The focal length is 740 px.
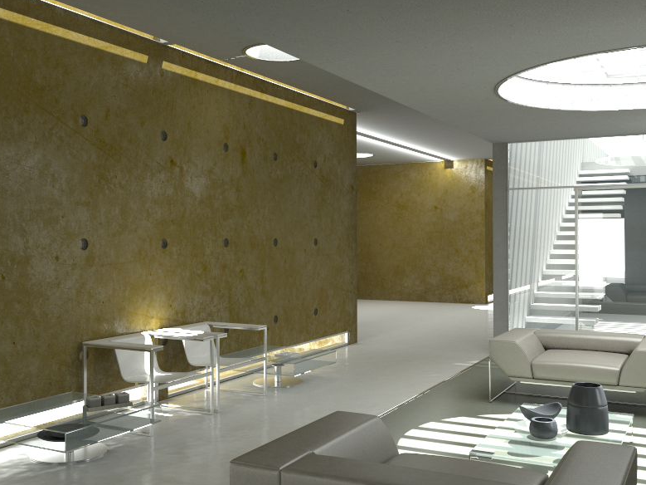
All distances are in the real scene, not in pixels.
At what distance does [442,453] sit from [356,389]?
221 centimetres

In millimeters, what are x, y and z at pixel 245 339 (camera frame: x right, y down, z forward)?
(-850, 1053, 8011)

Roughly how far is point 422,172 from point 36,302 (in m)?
12.9

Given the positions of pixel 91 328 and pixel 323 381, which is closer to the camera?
pixel 91 328

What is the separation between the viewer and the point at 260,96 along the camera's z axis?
8.30 m

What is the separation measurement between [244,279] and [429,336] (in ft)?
13.7

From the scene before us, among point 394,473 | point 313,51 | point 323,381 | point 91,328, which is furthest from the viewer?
point 323,381

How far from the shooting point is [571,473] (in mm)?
2863

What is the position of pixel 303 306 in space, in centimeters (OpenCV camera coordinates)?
(-24, 79, 920)

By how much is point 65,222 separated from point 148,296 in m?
1.18

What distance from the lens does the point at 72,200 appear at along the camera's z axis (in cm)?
581

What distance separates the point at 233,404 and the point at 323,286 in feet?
10.8

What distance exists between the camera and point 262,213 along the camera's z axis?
833 centimetres

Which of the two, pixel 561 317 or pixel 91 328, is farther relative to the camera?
pixel 561 317

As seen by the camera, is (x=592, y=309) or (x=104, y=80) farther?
(x=592, y=309)

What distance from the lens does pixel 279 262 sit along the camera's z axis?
8653 mm

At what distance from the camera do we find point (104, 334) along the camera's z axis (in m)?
6.13

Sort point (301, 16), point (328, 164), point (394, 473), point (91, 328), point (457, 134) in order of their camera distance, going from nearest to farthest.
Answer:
point (394, 473)
point (301, 16)
point (91, 328)
point (328, 164)
point (457, 134)

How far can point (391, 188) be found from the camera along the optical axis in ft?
58.2

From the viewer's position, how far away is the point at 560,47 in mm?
4714

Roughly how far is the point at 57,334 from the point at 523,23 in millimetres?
4036

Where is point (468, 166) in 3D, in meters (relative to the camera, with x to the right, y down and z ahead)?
(3.34, -1.74, 16.88)

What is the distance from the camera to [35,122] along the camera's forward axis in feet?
18.0
